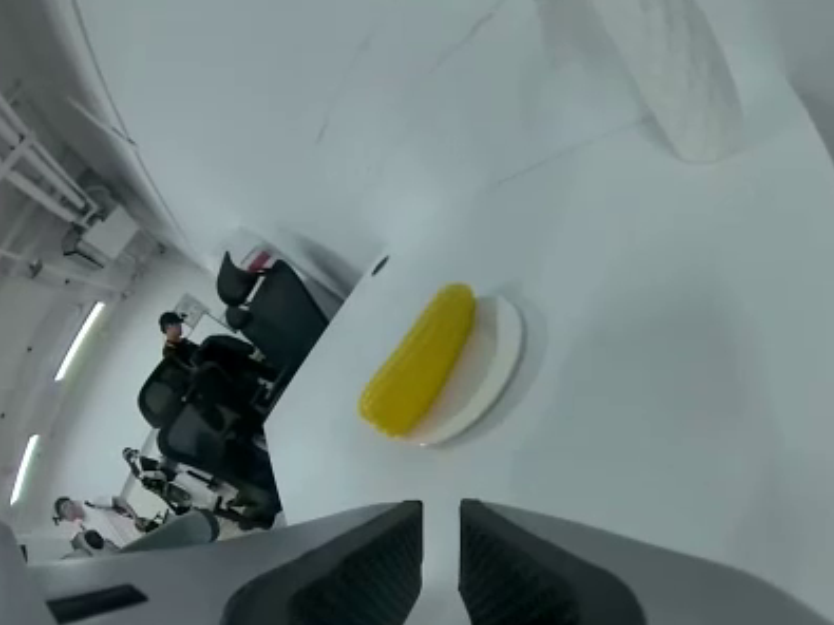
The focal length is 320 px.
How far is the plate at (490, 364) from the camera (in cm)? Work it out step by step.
Physical size ≈ 13.7 cm
Opposite edges: (438, 445), (514, 304)
Size in pixels = √((514 − 438)² + (445 − 304)²) = 160 px
Depth = focal length × physical size / size in pixels = 320 × 13.7 / 160 = 27.4 cm
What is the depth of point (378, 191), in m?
0.735
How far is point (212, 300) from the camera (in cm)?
441.0
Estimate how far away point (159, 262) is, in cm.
397.7
